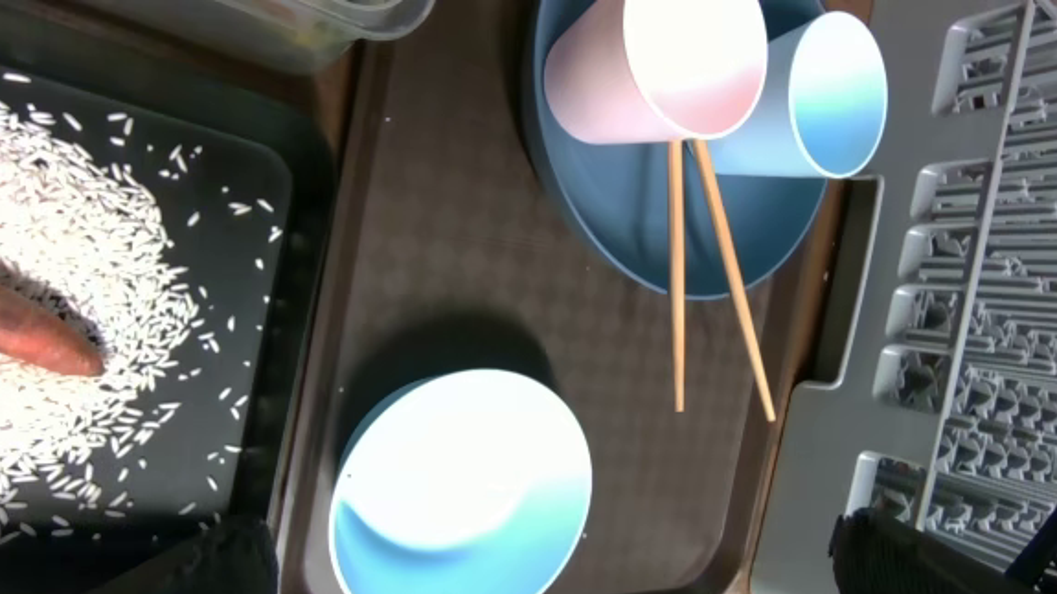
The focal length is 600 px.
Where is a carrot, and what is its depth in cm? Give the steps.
Pixel: (4, 322)
Opposite edges: (11, 355), (37, 304)
Size in pixels = √((37 − 11)² + (355 − 304)²) = 57 px
Real size ≈ 1.8 cm
Depth = focal length × real size / size in pixels = 600 × 1.8 / 57 = 18.9 cm
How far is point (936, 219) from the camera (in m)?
0.376
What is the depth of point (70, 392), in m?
0.216
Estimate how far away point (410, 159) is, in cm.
26.9
